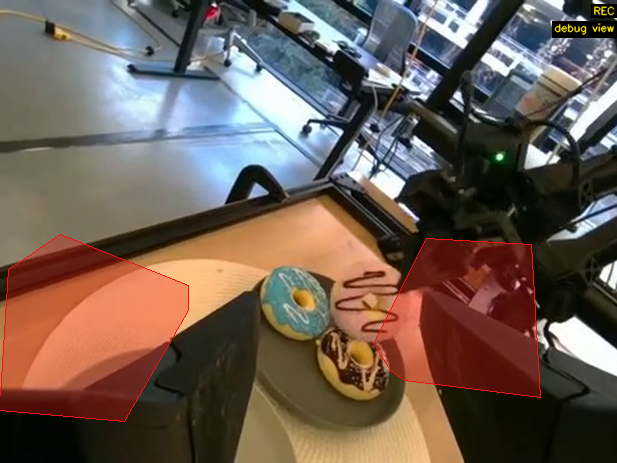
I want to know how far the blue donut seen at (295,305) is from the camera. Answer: Approx. 43.6 cm
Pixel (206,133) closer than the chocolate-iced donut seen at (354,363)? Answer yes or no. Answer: No
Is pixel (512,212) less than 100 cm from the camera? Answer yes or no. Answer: Yes
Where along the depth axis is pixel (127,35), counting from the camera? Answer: Approx. 311.9 cm
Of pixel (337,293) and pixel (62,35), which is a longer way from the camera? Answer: Pixel (62,35)
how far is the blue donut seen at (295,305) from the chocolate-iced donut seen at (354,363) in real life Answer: Approx. 8.4 cm
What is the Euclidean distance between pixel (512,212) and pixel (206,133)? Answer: Approx. 233.5 cm
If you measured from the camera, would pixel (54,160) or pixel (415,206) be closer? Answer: Pixel (415,206)
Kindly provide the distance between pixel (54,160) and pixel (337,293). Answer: Approx. 175.4 cm
